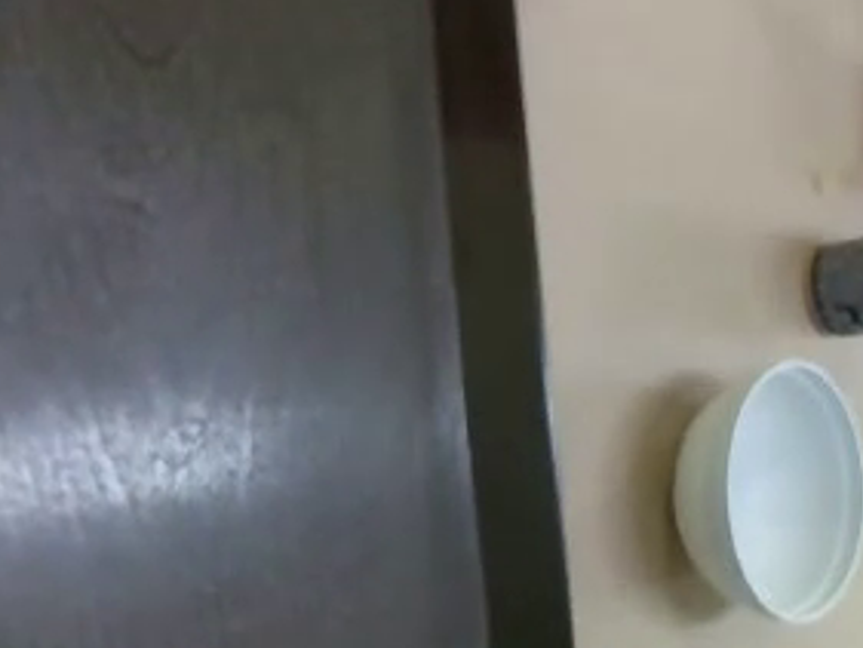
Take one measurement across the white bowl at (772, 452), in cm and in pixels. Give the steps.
Real size ~ 10.6 cm
Edge pixels: (770, 370), (770, 612)
Size in the image = 612 - 370 = 242 px
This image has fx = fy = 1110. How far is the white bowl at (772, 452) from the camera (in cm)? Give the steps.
Depth = focal length * real size / size in the image = 1110 * 10.6 / 242 = 48.6 cm
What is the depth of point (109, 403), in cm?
29.4
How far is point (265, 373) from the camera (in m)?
0.334
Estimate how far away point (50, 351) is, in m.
0.280
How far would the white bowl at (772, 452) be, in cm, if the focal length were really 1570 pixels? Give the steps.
Depth = focal length * real size / size in the image = 1570 * 10.6 / 242 = 68.8 cm
